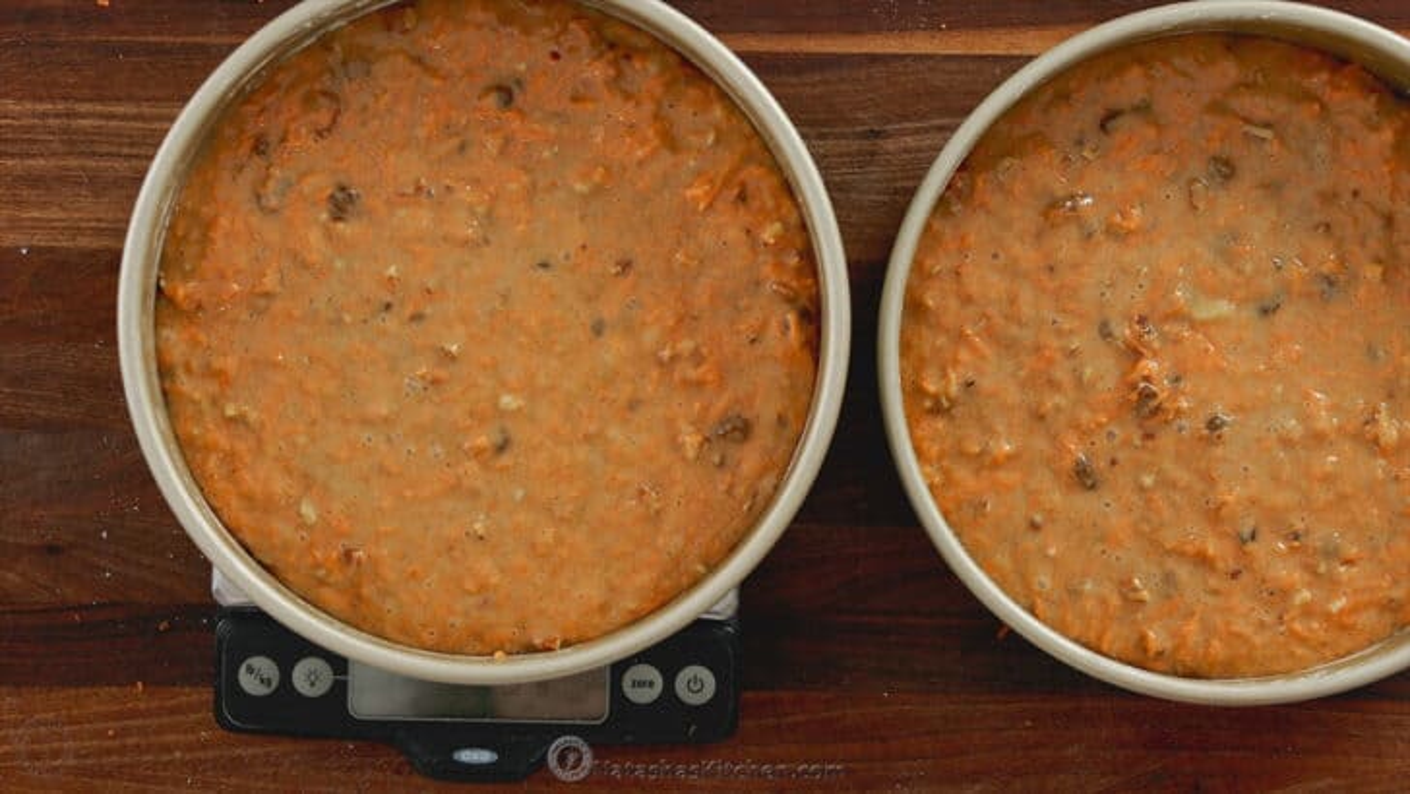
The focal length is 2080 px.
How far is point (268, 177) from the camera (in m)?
0.64
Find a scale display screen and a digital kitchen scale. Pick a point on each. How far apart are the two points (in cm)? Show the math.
Scale display screen: at (477, 698), depth ~ 69.6 cm
Digital kitchen scale: at (475, 715), depth ~ 69.7 cm
Difference across the image ~ 0.6 cm
Depth difference = 69.7 - 69.6 = 0.1 cm
Distance = sqrt(difference across the image**2 + depth difference**2) = sqrt(0.6**2 + 0.1**2) = 0.6 cm
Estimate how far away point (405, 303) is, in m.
0.64
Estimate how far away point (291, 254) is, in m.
0.64
